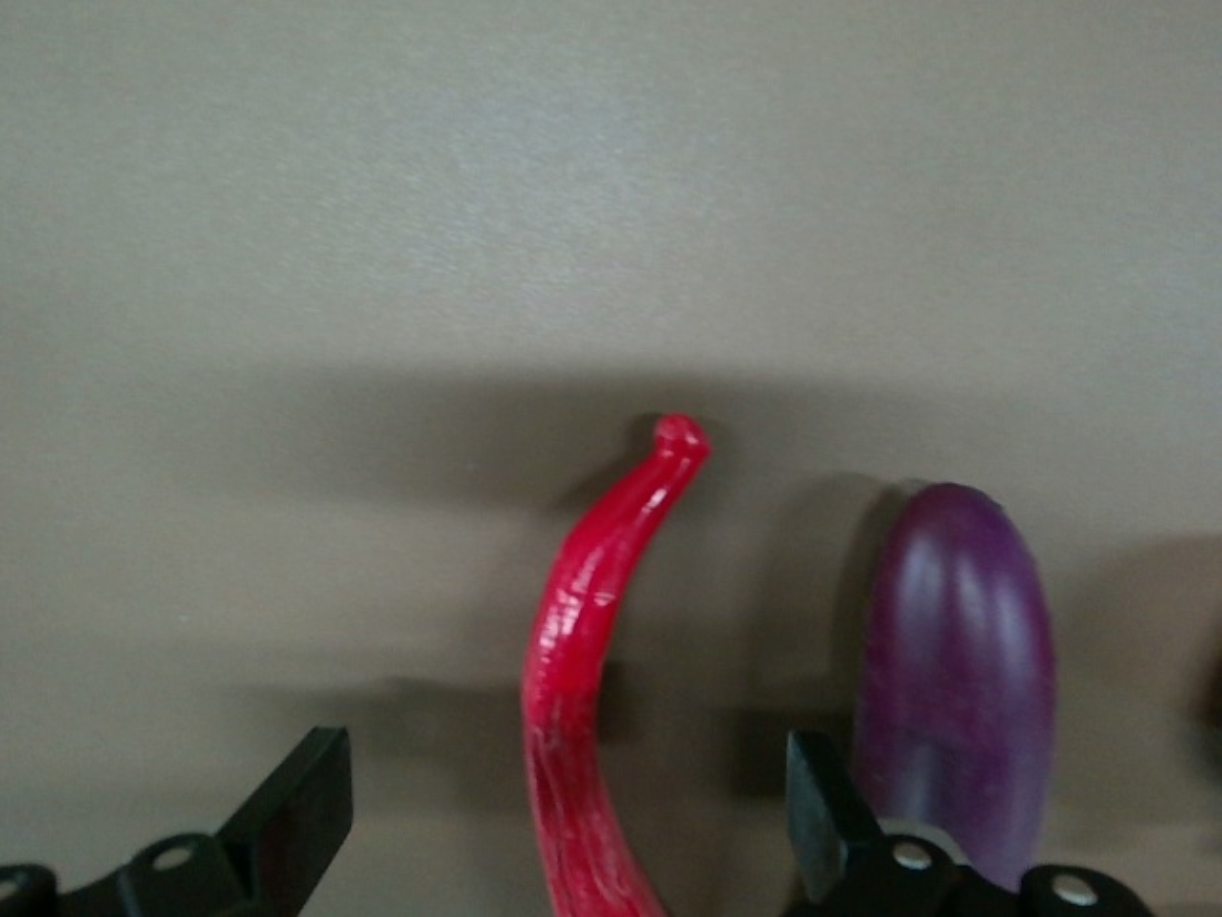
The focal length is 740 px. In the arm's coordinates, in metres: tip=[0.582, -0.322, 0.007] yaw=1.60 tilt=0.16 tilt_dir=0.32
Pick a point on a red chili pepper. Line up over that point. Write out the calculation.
Red chili pepper: pixel (594, 631)
Going straight down, the gripper lands at: (570, 746)
Gap right in the picture ≈ 0.007 m
Gap up in the picture ≈ 0.027 m
Picture right, in the arm's axes = (cos(yaw), sin(yaw)) = (cos(1.60), sin(1.60)) = (-0.029, 1.000)
Picture up, in the arm's axes = (-sin(yaw), cos(yaw)) = (-1.000, -0.029)
Move = gap right × picture right + gap up × picture up = 0.007 × (-0.029, 1.000) + 0.027 × (-1.000, -0.029) = (-0.027, 0.006) m
Goal = tip + move = (0.582, -0.322) + (-0.027, 0.006) = (0.555, -0.316) m
Distance to move = √((-0.027)² + 0.006²) = 0.028 m
Already lined up (within 0.02 m)? 0.028 ≥ 0.02, so no
